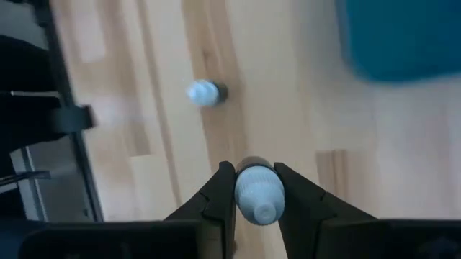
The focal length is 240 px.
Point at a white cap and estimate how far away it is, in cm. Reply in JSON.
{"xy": [260, 191], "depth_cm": 7.7}
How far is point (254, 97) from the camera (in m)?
0.192
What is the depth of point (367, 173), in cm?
17.6
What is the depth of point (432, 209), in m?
0.167
